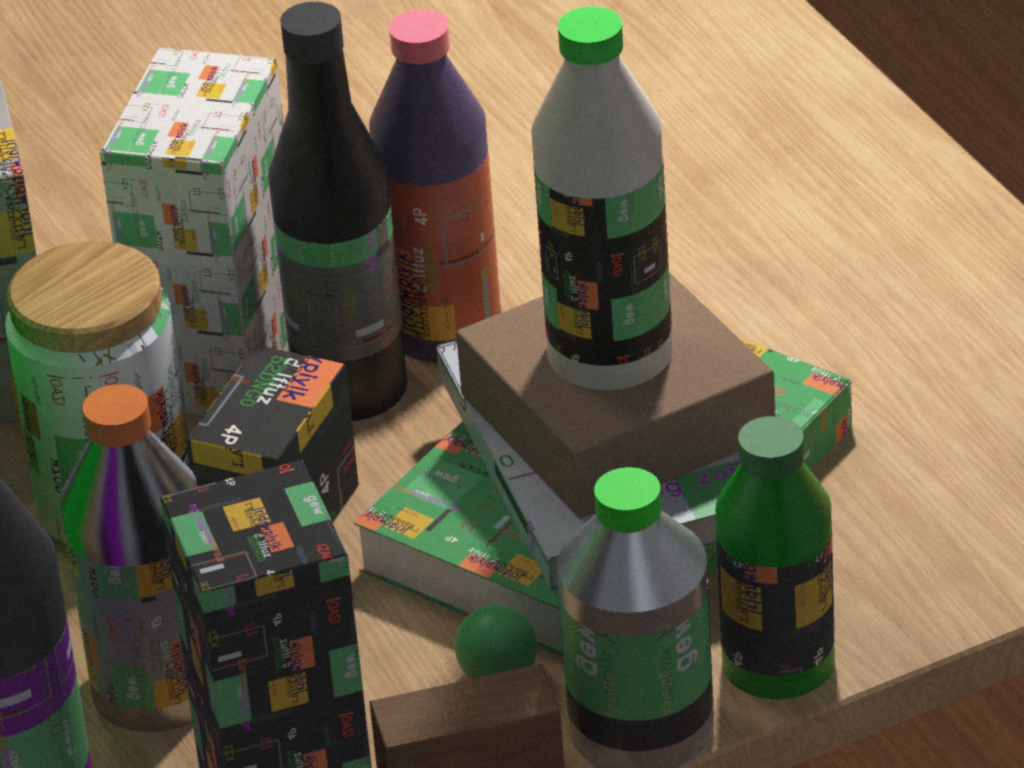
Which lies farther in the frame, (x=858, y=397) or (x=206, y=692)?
(x=858, y=397)

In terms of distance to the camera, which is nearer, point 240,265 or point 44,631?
point 44,631

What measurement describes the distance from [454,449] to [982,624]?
0.281m

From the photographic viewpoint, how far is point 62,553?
2.237 metres

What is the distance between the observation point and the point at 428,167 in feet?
7.415

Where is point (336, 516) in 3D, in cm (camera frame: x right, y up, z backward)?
(-8.9, -6.7, -224.4)

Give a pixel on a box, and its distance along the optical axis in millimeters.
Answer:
(616, 422), 2142 millimeters

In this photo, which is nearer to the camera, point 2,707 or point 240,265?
point 2,707

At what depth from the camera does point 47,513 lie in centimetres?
223.1

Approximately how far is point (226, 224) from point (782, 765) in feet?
1.291

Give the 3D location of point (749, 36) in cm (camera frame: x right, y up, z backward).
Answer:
(13.7, 20.0, -255.9)

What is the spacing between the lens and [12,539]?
191.9 cm

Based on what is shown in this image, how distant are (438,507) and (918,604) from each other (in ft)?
0.790

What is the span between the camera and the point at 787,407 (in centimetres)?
224.2

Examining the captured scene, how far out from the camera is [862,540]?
220.6 centimetres

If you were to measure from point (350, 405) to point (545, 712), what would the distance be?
0.309 metres

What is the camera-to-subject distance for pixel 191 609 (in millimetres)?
1949

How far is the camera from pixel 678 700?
2.062m
